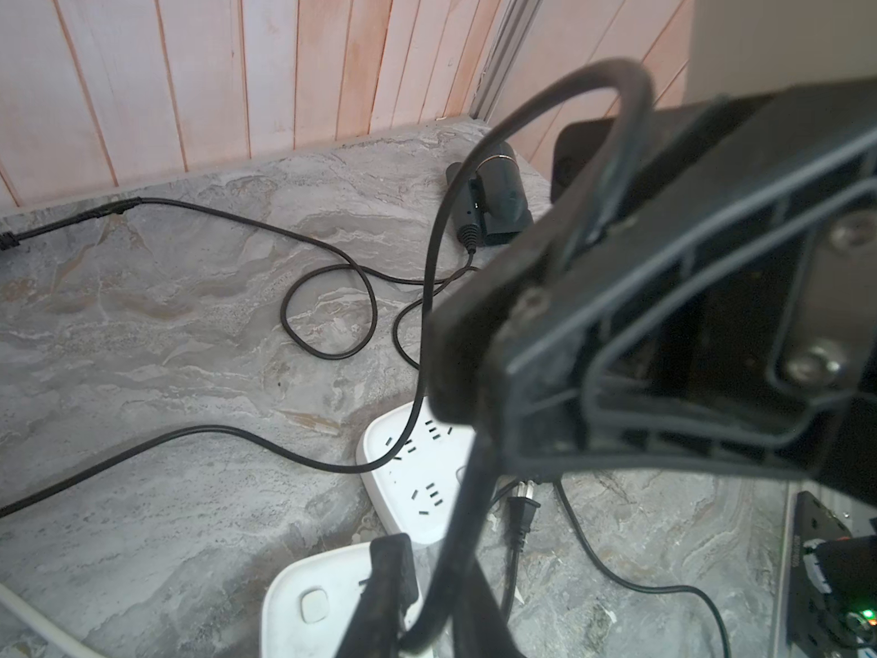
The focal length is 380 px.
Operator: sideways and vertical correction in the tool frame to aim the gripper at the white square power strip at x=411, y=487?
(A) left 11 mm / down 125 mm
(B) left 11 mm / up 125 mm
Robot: (A) left 11 mm / down 125 mm
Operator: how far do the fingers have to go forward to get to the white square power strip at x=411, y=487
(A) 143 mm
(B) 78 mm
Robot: (A) 143 mm
